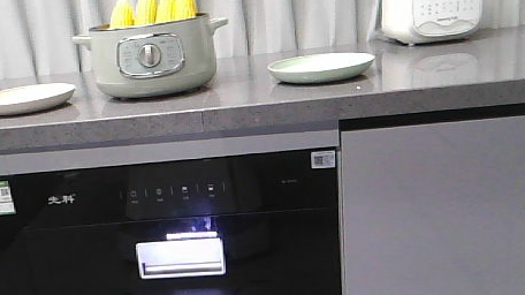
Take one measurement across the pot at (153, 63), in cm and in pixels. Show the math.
Physical span ≈ 12.3 cm
Endpoints: (149, 25), (158, 95)
Span in pixels = sqrt((158 - 149)^2 + (95 - 25)^2) = 71 px
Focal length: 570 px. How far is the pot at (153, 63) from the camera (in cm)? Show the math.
Distance from the camera = focal length * physical span / span in pixels = 570 * 12.3 / 71 = 98.7 cm
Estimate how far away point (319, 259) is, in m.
1.05
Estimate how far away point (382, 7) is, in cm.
140.8
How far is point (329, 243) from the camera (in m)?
1.03
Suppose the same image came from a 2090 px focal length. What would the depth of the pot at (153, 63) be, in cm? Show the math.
Distance from the camera = focal length * physical span / span in pixels = 2090 * 12.3 / 71 = 362.1 cm
